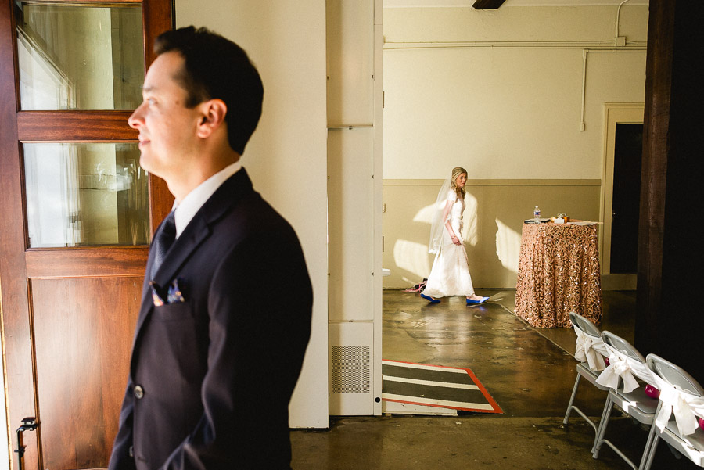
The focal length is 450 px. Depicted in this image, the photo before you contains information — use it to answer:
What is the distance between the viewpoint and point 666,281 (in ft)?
9.18

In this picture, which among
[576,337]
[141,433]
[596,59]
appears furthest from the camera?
[596,59]

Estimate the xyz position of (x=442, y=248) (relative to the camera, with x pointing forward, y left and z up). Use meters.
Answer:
(6.69, -1.35, -0.20)

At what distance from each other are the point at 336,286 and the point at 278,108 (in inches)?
48.4

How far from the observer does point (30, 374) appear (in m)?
2.32

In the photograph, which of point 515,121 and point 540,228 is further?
point 515,121

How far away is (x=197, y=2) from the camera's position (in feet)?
8.49

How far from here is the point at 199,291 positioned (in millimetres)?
903

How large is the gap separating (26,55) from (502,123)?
661 centimetres

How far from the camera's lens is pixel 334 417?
122 inches

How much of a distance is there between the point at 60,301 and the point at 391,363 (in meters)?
2.77

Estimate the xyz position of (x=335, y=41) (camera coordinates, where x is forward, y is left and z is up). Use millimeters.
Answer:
(2934, 110, 1264)

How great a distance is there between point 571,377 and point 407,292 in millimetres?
3633

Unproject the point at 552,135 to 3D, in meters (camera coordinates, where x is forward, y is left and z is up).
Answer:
(7.39, -3.30, 1.64)

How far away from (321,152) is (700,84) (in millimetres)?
2294

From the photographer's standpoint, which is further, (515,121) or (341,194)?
(515,121)

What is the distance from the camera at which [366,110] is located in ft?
9.78

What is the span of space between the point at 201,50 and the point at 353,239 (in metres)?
2.15

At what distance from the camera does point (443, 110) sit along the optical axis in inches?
289

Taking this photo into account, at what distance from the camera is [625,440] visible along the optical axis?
285 centimetres

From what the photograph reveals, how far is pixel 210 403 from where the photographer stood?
0.82 m

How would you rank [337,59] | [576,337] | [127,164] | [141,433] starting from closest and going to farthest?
[141,433], [127,164], [337,59], [576,337]

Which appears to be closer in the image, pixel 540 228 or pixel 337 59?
pixel 337 59
